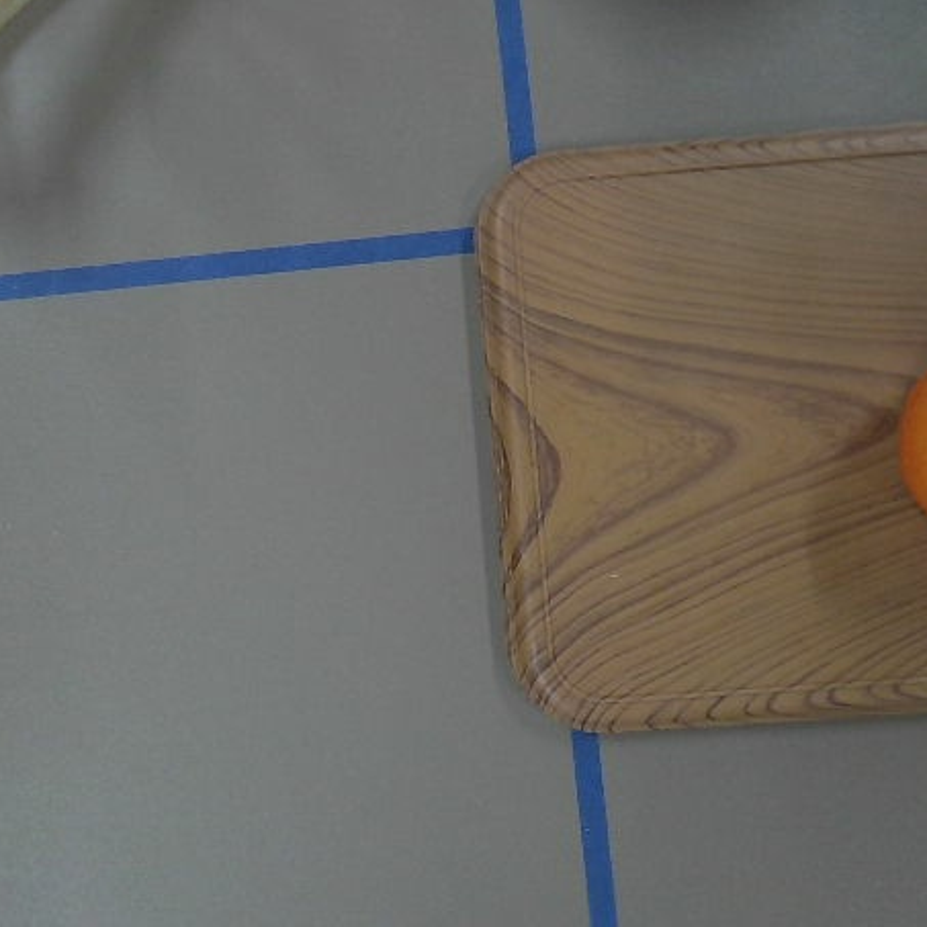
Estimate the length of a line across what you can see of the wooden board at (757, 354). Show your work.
Real size: about 21.4 cm
Endpoints: (743, 142), (783, 718)
Size in pixels = sqrt((783 - 743)^2 + (718 - 142)^2) = 577 px
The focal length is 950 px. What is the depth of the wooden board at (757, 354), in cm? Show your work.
Distance = focal length * real size / size in pixels = 950 * 21.4 / 577 = 35.2 cm
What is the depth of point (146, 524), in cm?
37.3
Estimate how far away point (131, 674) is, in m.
0.369
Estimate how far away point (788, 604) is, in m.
0.348
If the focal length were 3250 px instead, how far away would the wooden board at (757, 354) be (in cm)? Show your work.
Distance = focal length * real size / size in pixels = 3250 * 21.4 / 577 = 120.5 cm
